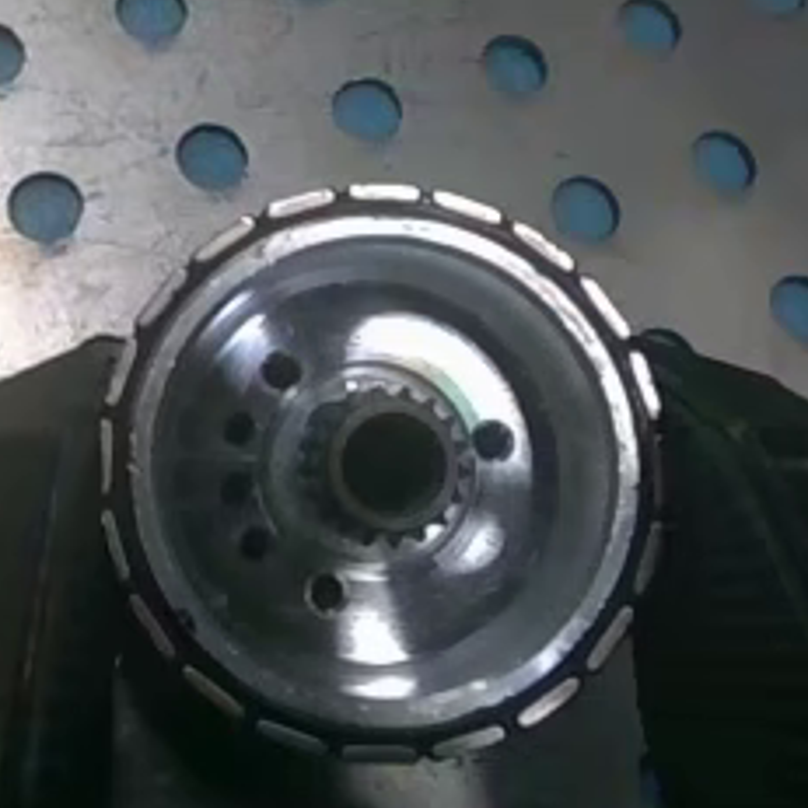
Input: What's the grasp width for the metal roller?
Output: My estimate is 3.6 cm.
